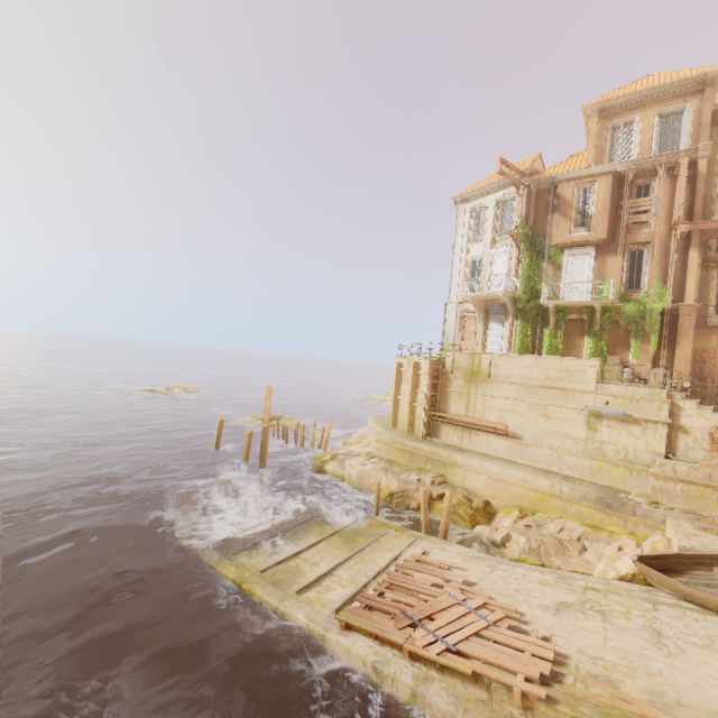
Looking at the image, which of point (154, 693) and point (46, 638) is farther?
point (46, 638)

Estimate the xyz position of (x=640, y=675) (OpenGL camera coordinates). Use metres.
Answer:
(6.07, -6.85, -7.76)

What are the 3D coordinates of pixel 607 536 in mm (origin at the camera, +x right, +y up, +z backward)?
(9577, -6853, -13836)

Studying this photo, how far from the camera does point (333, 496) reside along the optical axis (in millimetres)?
21141

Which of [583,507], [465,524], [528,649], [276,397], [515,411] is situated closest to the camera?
[528,649]

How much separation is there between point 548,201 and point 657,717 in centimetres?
2479

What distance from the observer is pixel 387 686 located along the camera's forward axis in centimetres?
836

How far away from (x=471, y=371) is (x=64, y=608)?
20.0 metres

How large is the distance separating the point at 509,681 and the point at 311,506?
39.6 ft

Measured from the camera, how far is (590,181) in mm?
21703

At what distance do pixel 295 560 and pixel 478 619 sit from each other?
6.65 metres

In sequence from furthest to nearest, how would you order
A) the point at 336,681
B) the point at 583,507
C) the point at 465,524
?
the point at 465,524 → the point at 583,507 → the point at 336,681

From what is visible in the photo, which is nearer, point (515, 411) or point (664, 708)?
point (664, 708)

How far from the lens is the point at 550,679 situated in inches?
306

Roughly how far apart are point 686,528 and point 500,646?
8.53 m

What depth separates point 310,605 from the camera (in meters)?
10.8

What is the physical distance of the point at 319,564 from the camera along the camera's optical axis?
42.7 feet

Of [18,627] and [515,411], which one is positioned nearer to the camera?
[18,627]

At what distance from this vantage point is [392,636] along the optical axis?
9102mm

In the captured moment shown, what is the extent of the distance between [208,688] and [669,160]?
1197 inches

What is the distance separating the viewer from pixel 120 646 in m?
9.93

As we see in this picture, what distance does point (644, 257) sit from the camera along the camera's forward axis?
2058 cm

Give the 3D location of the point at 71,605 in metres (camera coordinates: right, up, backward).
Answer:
(-9.04, -7.73, -11.27)
